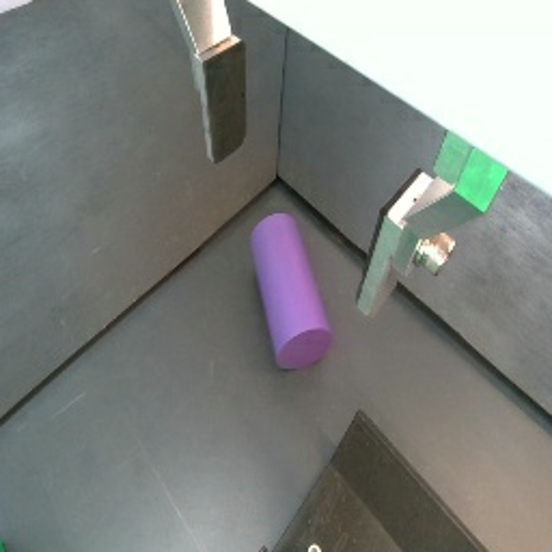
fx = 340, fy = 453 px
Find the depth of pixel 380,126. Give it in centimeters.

34.3

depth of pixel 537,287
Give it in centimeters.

27.8

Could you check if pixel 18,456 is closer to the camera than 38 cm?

yep

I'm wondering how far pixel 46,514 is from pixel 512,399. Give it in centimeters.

38.3

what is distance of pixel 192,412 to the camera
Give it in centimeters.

28.6

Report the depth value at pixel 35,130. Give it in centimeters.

28.1

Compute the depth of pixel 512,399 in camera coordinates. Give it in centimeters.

28.9

